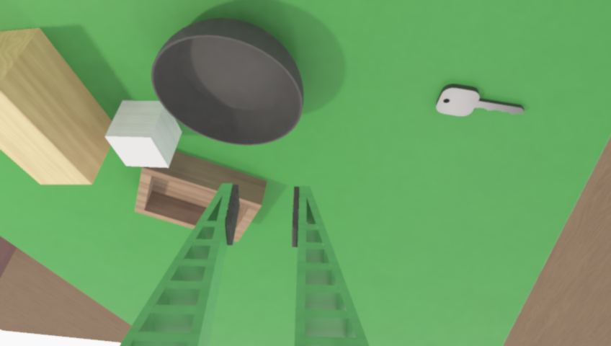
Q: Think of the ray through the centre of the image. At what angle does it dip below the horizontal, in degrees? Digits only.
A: 34
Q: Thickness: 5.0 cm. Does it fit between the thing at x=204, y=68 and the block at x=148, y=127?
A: no
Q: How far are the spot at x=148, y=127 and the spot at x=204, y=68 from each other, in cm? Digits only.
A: 6.0
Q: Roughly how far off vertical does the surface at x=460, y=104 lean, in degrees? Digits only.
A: 90
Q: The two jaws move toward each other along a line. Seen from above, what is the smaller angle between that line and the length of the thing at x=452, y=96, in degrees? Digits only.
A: 3
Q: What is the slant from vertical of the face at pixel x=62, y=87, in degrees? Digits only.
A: 0
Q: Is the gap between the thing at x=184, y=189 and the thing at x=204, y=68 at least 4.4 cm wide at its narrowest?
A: yes
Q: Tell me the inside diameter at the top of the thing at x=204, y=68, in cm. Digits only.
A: 8.6
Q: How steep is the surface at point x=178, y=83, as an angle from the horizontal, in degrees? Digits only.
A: 64
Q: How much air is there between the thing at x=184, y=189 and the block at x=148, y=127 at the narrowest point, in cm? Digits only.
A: 1.4
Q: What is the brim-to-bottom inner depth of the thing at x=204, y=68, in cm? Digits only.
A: 2.4
